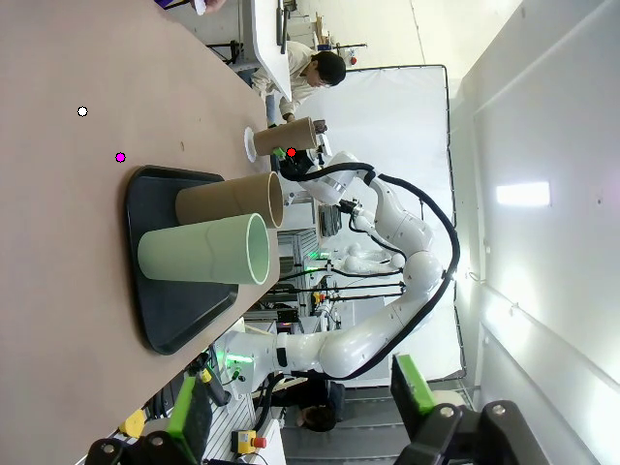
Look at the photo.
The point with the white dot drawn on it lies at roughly 12.4 inches from the camera.
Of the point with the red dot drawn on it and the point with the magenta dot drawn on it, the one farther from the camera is the point with the red dot drawn on it.
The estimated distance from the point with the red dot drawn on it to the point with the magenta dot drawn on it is 25.2 inches.
